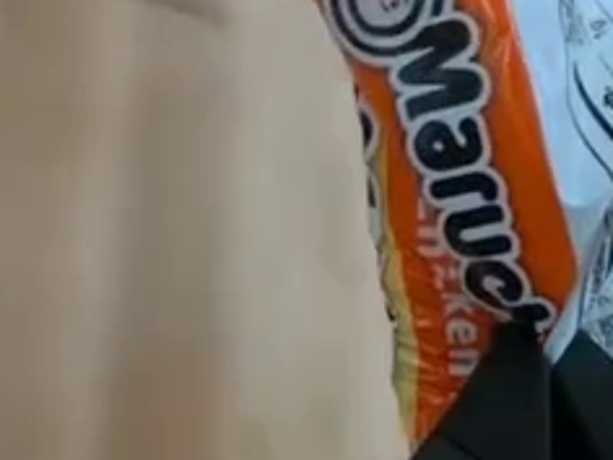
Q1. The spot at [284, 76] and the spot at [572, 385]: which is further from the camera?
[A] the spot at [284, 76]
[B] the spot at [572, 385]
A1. A

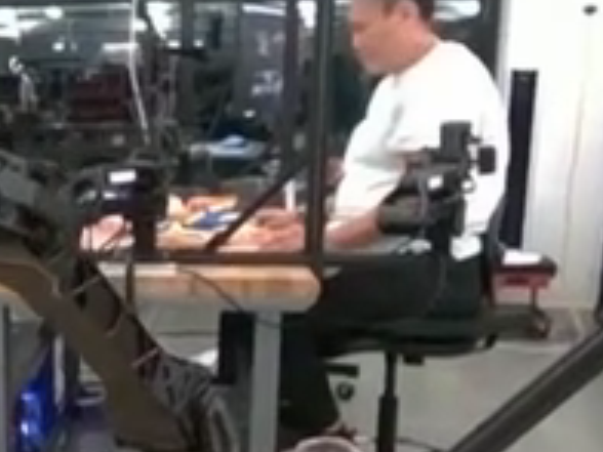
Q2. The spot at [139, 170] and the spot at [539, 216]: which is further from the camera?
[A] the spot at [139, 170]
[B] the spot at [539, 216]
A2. B

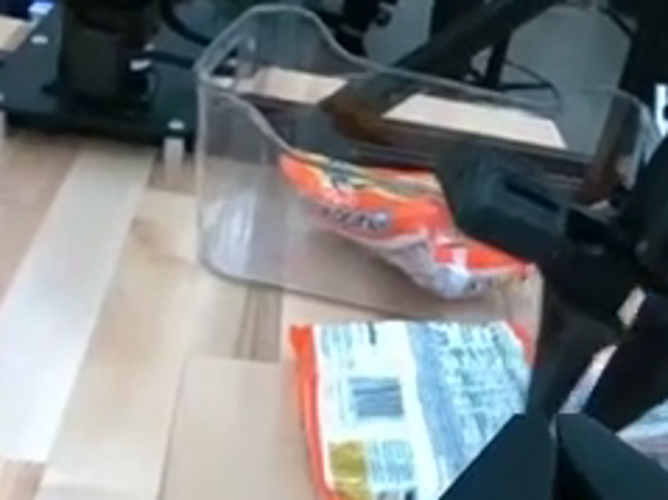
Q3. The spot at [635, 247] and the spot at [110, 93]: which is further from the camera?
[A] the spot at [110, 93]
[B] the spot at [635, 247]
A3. A

